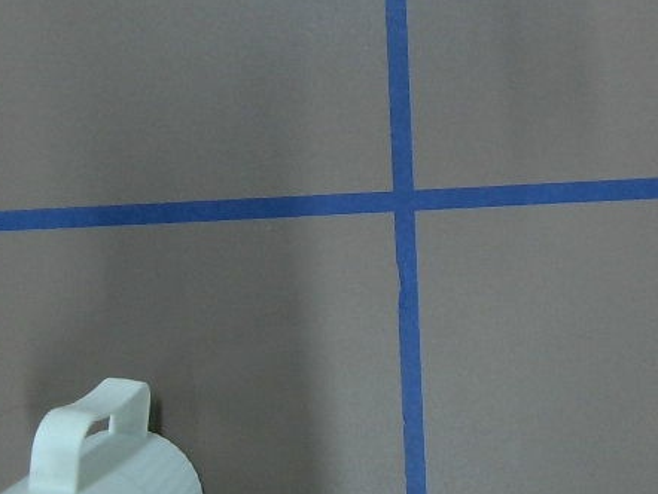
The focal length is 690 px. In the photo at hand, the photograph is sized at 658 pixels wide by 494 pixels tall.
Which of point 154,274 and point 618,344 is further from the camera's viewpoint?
point 154,274

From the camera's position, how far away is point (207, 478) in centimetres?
35.1

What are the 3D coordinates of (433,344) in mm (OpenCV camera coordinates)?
(51, 48, 334)

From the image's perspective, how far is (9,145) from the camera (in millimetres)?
352

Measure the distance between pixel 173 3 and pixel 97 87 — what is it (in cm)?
5.5

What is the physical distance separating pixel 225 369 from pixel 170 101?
134 mm

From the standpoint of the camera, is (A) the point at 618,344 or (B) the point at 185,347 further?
(B) the point at 185,347

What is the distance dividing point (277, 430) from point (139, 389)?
70 mm

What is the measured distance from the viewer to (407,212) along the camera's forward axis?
33.2 centimetres

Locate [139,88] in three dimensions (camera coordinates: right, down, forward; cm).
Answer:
(-9.2, -7.7, 34.3)

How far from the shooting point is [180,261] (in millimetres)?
346

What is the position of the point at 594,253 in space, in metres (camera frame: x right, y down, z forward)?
(0.128, 0.003, 0.323)

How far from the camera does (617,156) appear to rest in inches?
12.56

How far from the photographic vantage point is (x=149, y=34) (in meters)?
0.341

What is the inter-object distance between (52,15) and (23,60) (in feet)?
0.086

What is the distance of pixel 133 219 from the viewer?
1.139 feet

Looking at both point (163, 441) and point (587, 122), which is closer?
point (587, 122)

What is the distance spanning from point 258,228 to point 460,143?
0.350 ft

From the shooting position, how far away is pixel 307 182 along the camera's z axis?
337 mm

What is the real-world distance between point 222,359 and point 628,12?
0.258 metres

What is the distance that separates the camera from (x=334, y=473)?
344 mm
